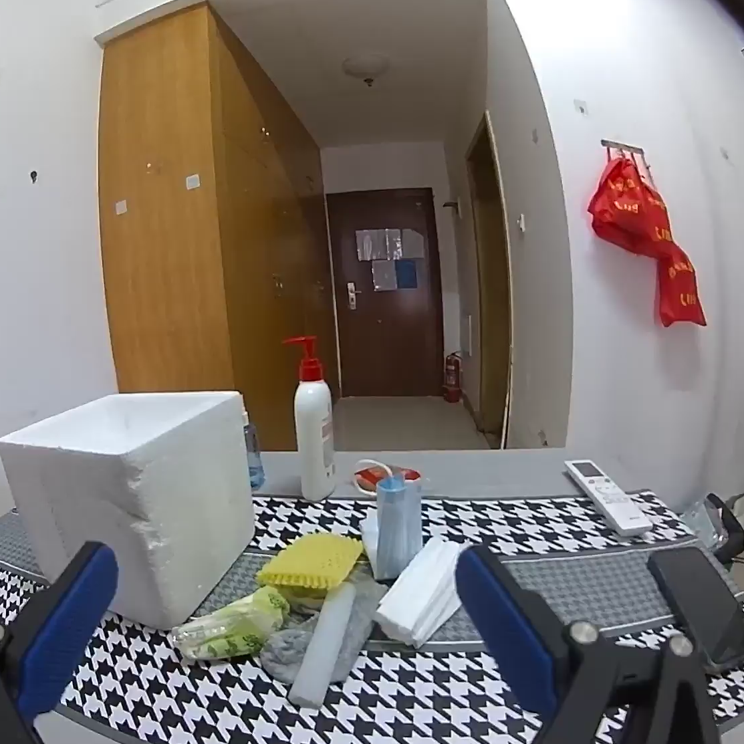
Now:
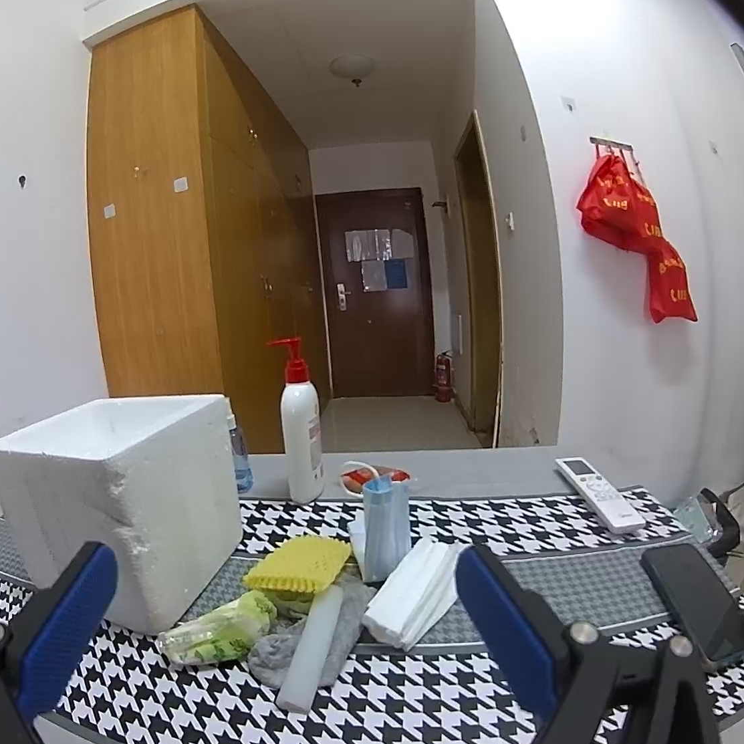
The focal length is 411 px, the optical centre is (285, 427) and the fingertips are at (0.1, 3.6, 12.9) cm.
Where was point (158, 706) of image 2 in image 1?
[170, 700]
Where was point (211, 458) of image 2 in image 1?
[226, 455]
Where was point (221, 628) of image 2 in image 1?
[235, 623]
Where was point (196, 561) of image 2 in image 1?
[210, 557]
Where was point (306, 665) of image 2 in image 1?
[318, 660]
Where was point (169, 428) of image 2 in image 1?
[186, 424]
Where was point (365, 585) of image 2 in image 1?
[377, 583]
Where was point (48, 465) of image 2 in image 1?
[64, 459]
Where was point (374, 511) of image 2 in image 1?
[387, 509]
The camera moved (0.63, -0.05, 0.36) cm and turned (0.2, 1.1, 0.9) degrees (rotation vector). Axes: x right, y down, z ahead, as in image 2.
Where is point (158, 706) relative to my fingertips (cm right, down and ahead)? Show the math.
Same point in image 1: (170, 700)
Lens distortion: too large to triangulate
Depth by eye ≈ 22.5 cm
Right of the camera ≈ -8.8 cm
Down from the camera ≈ 19.2 cm
Offset = (right, down, depth) - fingertips = (-8.8, 19.2, 22.5) - (0.1, 3.6, 12.9) = (-8.9, 15.6, 9.6) cm
Between the fingers? no
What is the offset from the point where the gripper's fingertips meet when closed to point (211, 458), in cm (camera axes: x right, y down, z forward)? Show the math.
Same point in image 1: (226, 455)
Lens distortion: small
Corrected for the turn = (226, 455) rotated by (-0.2, -1.1, -0.9) degrees = (218, 458)
Shift in x = 218 - 211 = 7 px, too small to triangulate
Depth by eye ≈ 37.4 cm
Right of the camera = (x - centre x) * depth / focal length = (211 - 285) * 37.4 / 411 = -6.7 cm
Down from the camera = (y - centre y) * depth / focal length = (458 - 427) * 37.4 / 411 = 2.8 cm
Offset = (right, down, depth) - fingertips = (-6.7, 2.8, 37.4) - (0.1, 3.6, 12.9) = (-6.8, -0.8, 24.5) cm
Between the fingers? no
